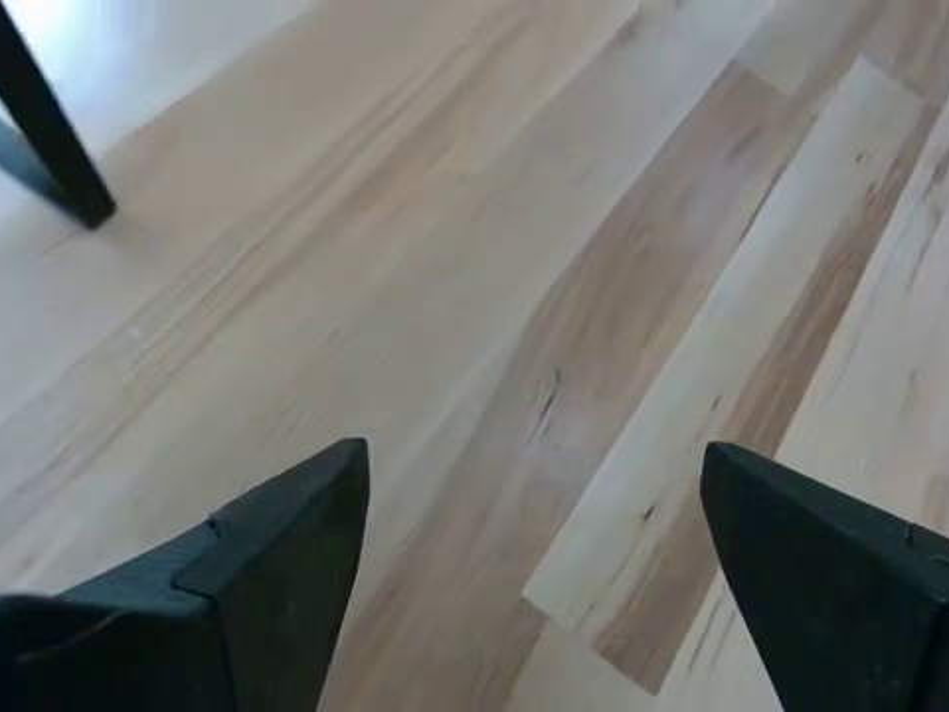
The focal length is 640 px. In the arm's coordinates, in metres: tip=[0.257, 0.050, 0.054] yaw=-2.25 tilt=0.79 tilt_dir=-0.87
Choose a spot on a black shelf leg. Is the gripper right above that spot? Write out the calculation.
Black shelf leg: at (32, 121)
Where the gripper would land: (478, 540)
Gap right in the image: about -0.113 m
Gap up in the image: about 0.085 m
Image right, in the arm's axes = (cos(yaw), sin(yaw)) = (cos(-2.25), sin(-2.25)) = (-0.628, -0.778)
Image up, in the arm's axes = (-sin(yaw), cos(yaw)) = (0.778, -0.628)
Move = gap right * image right + gap up * image up = -0.113 * (-0.628, -0.778) + 0.085 * (0.778, -0.628) = (0.137, 0.035) m
Target = tip + move = (0.257, 0.050) + (0.137, 0.035) = (0.394, 0.085) m
Distance to move = sqrt(0.137^2 + 0.035^2) = 0.141 m
Lined up (within 0.02 m)? 0.141 >= 0.02, so no
